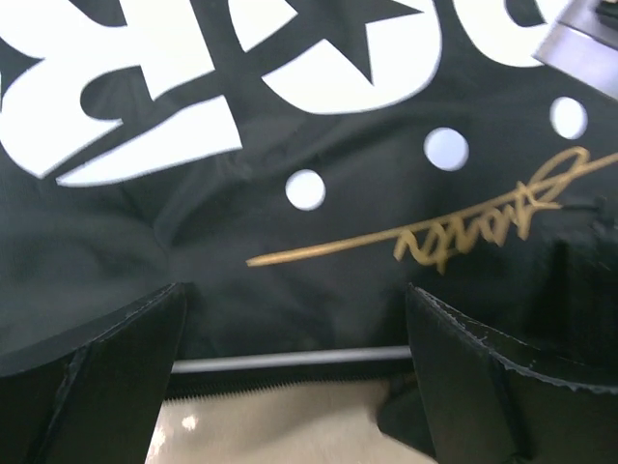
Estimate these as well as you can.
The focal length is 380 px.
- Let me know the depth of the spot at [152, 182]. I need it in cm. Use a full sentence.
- The camera sees the spot at [152, 182] at a depth of 14.8 centimetres.
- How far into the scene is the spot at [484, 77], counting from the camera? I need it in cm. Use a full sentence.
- Along the camera's viewing axis, the spot at [484, 77] is 17.9 centimetres out.
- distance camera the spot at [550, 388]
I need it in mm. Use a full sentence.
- The spot at [550, 388] is at a depth of 60 millimetres.
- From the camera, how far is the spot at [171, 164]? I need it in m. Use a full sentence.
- Relative to the camera, the spot at [171, 164] sits at a depth of 0.150 metres.
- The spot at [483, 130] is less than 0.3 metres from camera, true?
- yes
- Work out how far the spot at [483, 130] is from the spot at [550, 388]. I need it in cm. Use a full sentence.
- The vector from the spot at [483, 130] to the spot at [550, 388] has a length of 14.0 centimetres.
